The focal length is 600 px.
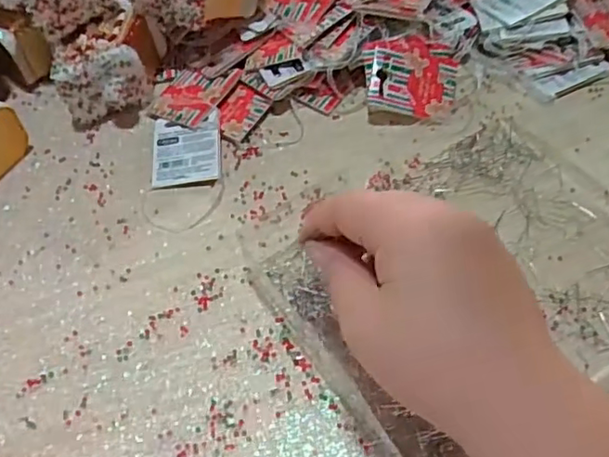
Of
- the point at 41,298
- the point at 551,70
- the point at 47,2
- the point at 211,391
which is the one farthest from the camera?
the point at 551,70

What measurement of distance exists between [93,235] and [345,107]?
0.625ft

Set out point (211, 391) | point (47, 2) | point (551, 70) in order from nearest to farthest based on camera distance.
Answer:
1. point (211, 391)
2. point (47, 2)
3. point (551, 70)

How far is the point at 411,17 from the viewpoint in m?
0.41

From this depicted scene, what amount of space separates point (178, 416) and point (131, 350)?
0.156 feet

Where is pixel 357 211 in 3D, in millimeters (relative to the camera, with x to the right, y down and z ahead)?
(21, -7, 235)

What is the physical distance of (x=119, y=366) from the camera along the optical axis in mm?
322

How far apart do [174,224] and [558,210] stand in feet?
0.77

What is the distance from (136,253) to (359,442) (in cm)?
17.1

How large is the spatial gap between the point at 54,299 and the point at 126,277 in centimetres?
4.2

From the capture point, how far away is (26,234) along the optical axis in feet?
1.22

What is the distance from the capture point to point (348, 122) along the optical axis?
41.5 cm

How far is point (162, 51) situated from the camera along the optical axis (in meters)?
0.44

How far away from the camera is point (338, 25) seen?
412 millimetres

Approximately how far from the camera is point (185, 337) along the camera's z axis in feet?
1.08

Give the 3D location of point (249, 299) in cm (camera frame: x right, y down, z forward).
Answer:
(-3.1, 4.0, 34.1)

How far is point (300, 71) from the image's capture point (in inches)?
16.35

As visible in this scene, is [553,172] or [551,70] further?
[551,70]

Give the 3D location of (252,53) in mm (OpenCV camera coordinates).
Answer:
(-37, -125, 428)

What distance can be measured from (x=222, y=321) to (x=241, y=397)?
0.148 ft

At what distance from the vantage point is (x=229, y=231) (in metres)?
0.37
